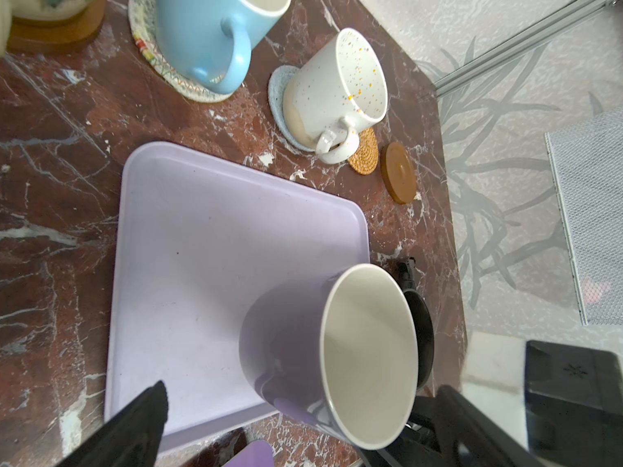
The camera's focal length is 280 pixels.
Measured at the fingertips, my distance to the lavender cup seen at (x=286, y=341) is 52 mm.
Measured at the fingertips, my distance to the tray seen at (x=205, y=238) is 186 mm.
